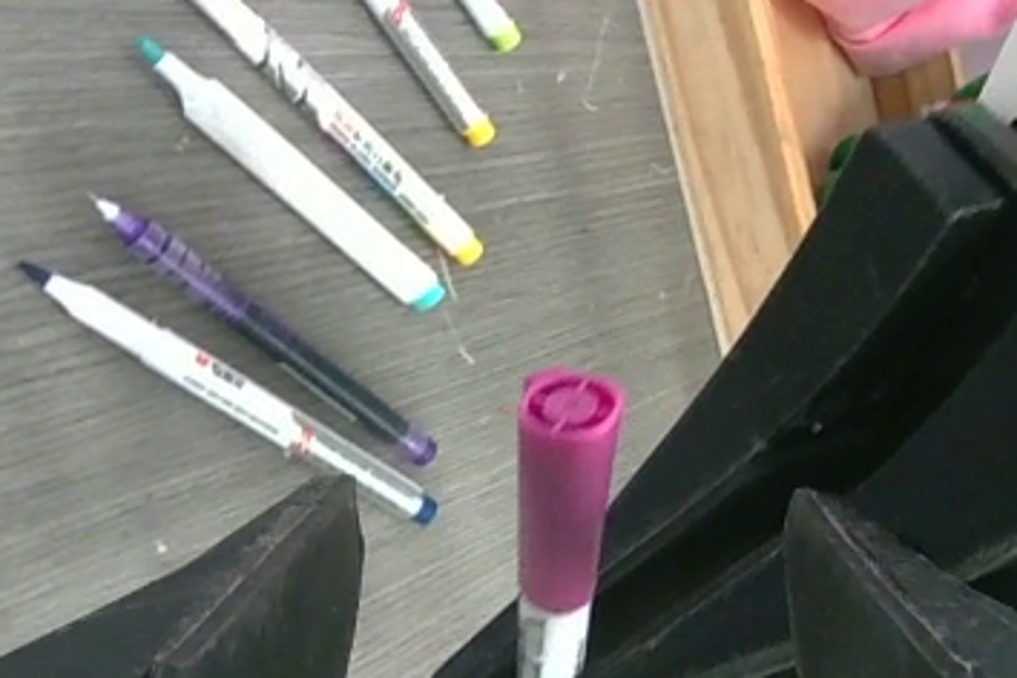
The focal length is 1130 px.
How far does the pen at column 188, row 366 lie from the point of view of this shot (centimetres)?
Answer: The z-distance from the camera to the pen at column 188, row 366 is 27.6 centimetres.
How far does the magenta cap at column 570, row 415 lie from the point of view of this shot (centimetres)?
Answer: The z-distance from the camera to the magenta cap at column 570, row 415 is 12.7 centimetres.
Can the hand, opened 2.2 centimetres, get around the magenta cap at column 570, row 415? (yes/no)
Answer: yes
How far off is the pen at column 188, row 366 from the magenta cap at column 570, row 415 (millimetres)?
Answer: Measured point to point, the magenta cap at column 570, row 415 and the pen at column 188, row 366 are 178 millimetres apart.
